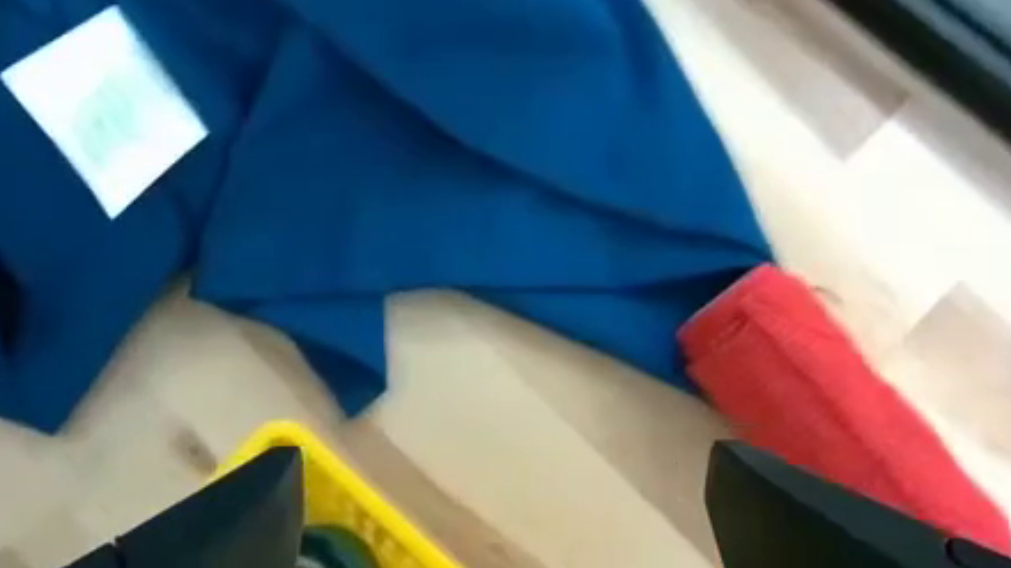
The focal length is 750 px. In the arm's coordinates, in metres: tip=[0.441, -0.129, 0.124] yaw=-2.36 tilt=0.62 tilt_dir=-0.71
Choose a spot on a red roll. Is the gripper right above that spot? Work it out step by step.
Red roll: pixel (842, 419)
Going straight down, the gripper lands at: (509, 528)
Offset right in the image ~ 0.094 m
Offset up in the image ~ 0.028 m
Image right, in the arm's axes = (cos(yaw), sin(yaw)) = (cos(-2.36), sin(-2.36)) = (-0.710, -0.704)
Image up, in the arm's axes = (-sin(yaw), cos(yaw)) = (0.704, -0.710)
Move = offset right * image right + offset up * image up = 0.094 * (-0.710, -0.704) + 0.028 * (0.704, -0.710) = (-0.047, -0.086) m
Goal = tip + move = (0.441, -0.129) + (-0.047, -0.086) = (0.394, -0.215) m
Distance to move = sqrt((-0.047)**2 + (-0.086)**2) = 0.098 m
Lined up (within 0.02 m)? 0.098 >= 0.02, so no
